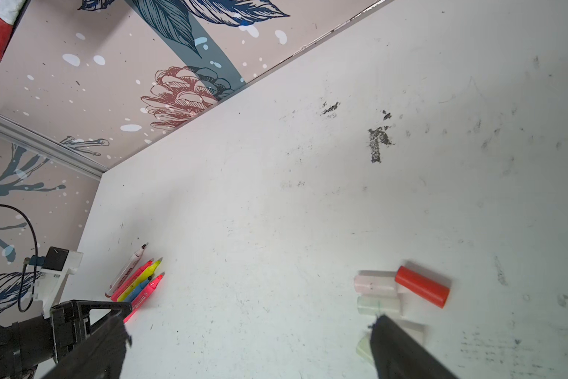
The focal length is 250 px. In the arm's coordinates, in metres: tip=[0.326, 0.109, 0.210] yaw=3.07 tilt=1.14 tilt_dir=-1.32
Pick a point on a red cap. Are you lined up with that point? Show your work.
Red cap: at (419, 284)
Spot straight below the gripper: (371, 343)
Offset right in the picture ≈ 0.053 m
Offset up in the picture ≈ 0.039 m
Picture right, in the arm's axes = (cos(yaw), sin(yaw)) = (cos(3.07), sin(3.07)) = (-0.997, 0.072)
Picture up, in the arm's axes = (-sin(yaw), cos(yaw)) = (-0.072, -0.997)
Move = offset right * picture right + offset up * picture up = 0.053 * (-0.997, 0.072) + 0.039 * (-0.072, -0.997) = (-0.056, -0.035) m
Goal = tip + move = (0.326, 0.109) + (-0.056, -0.035) = (0.270, 0.074) m
Distance to move = sqrt((-0.056)^2 + (-0.035)^2) = 0.066 m
Lined up (within 0.02 m)? 0.066 >= 0.02, so no
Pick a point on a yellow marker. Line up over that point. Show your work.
Yellow marker: at (150, 270)
Spot straight below the gripper: (371, 343)
Offset right in the picture ≈ -0.356 m
Offset up in the picture ≈ 0.120 m
Picture right, in the arm's axes = (cos(yaw), sin(yaw)) = (cos(3.07), sin(3.07)) = (-0.997, 0.072)
Picture up, in the arm's axes = (-sin(yaw), cos(yaw)) = (-0.072, -0.997)
Move = offset right * picture right + offset up * picture up = -0.356 * (-0.997, 0.072) + 0.120 * (-0.072, -0.997) = (0.346, -0.145) m
Goal = tip + move = (0.326, 0.109) + (0.346, -0.145) = (0.672, -0.036) m
Distance to move = sqrt(0.346^2 + (-0.145)^2) = 0.375 m
Lined up before moving (within 0.02 m)? 0.375 >= 0.02, so no
